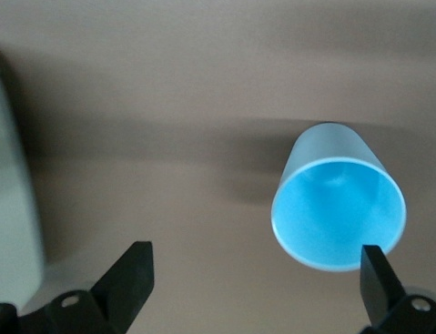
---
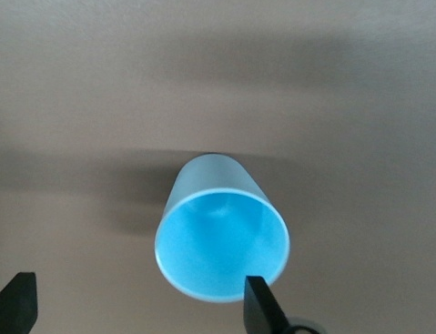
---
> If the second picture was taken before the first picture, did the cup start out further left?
yes
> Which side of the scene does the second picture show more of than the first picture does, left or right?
right
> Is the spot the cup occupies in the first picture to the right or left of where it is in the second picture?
right
